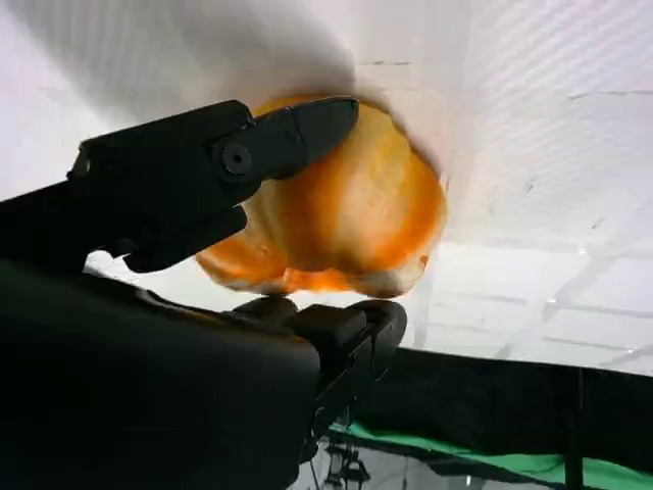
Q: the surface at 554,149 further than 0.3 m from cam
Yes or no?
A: no
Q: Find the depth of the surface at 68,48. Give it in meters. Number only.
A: 0.140
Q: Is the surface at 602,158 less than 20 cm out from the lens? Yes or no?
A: yes
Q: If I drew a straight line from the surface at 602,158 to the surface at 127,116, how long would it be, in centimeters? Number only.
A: 18.5
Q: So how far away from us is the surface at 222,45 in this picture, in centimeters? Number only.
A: 12.6
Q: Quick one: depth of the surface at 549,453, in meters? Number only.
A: 0.625
